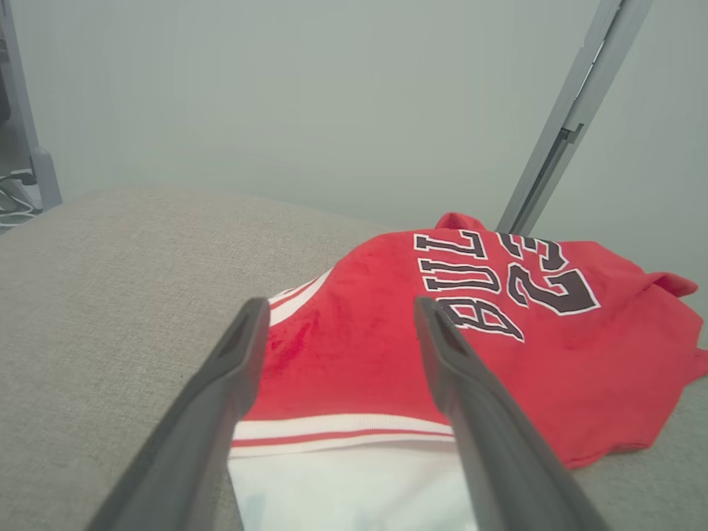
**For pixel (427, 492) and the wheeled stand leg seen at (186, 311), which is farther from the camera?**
This image doesn't seem to have a wheeled stand leg in it.

